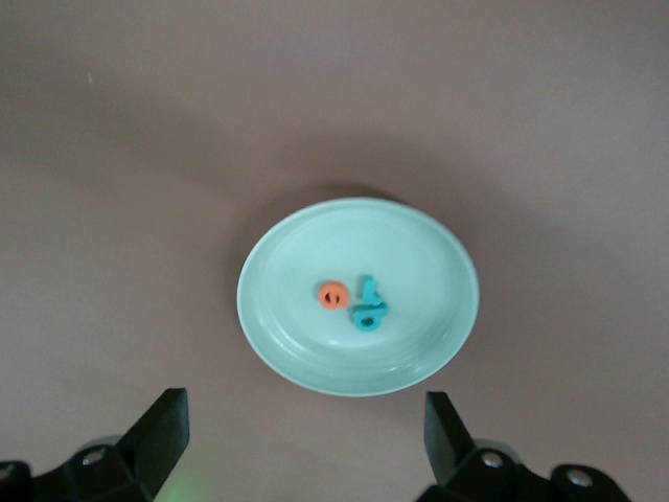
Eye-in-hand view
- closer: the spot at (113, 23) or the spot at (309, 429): The spot at (113, 23)
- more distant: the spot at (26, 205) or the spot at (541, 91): The spot at (26, 205)
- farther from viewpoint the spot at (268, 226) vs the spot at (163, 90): The spot at (268, 226)
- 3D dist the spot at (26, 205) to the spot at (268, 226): 0.200 m
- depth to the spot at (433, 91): 0.281 m
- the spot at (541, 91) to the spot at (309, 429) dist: 0.391 m
